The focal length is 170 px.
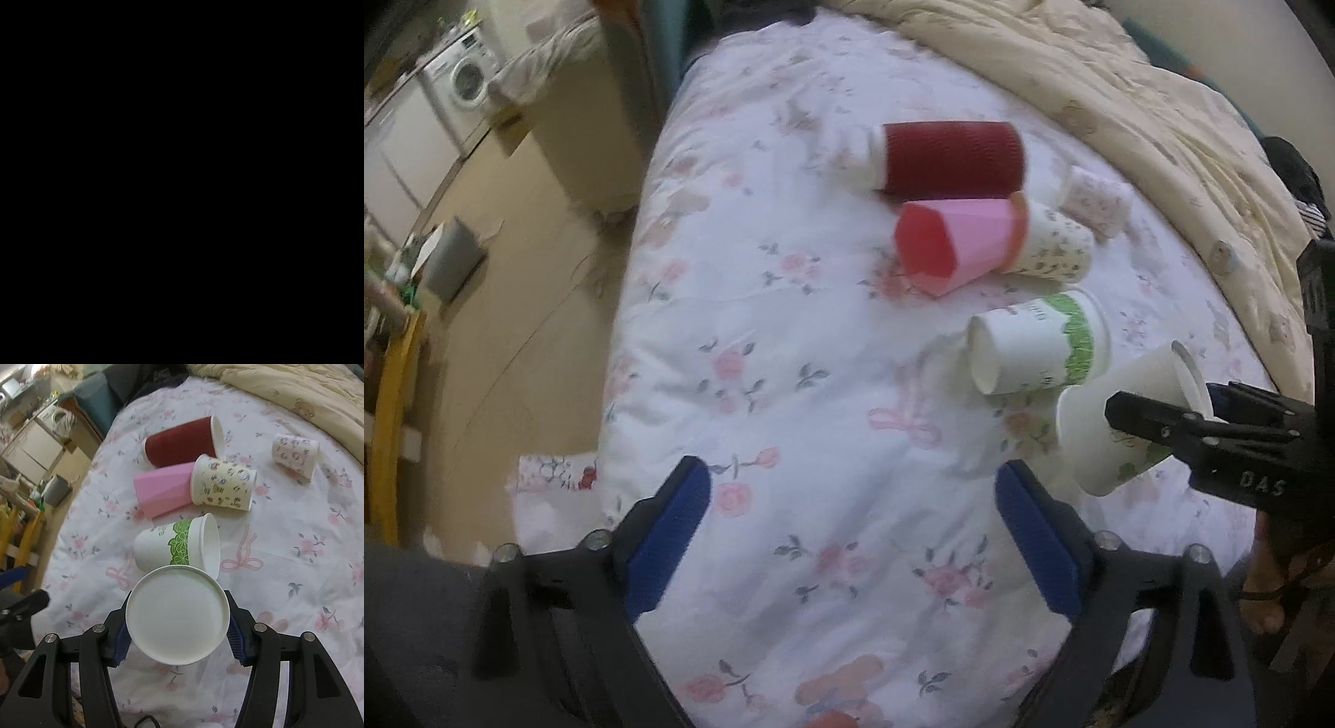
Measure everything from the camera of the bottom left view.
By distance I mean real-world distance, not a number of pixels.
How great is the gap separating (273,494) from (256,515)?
0.045m

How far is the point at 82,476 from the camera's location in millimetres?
1290

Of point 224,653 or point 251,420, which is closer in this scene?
point 224,653

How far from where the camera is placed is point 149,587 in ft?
0.284

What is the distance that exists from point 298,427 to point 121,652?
45.1 cm

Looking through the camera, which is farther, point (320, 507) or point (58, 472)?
point (58, 472)

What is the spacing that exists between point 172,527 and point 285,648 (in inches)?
5.58

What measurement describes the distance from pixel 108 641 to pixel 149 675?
14.6 cm

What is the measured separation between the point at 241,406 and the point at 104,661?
52.1cm

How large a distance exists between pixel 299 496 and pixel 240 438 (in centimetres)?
16.6

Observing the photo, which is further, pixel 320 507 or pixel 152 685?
pixel 320 507

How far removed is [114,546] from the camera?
9.92 inches

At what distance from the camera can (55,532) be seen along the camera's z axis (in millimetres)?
1128

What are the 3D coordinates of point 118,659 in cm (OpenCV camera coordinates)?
(-3.0, 5.4, 6.6)

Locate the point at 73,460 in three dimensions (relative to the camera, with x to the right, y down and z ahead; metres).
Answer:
(-1.228, -0.985, 1.534)

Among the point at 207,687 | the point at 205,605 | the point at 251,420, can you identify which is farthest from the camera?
the point at 251,420

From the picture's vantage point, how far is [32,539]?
99.5cm

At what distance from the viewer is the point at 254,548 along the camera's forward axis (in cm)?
19.6

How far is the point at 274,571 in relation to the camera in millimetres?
180

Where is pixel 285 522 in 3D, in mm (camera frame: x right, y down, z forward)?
(135, -31, 197)

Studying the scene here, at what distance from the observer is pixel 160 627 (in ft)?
0.251

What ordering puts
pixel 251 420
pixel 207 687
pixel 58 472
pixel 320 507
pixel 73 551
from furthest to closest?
pixel 58 472, pixel 251 420, pixel 73 551, pixel 320 507, pixel 207 687

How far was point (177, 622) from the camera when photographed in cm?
7.8
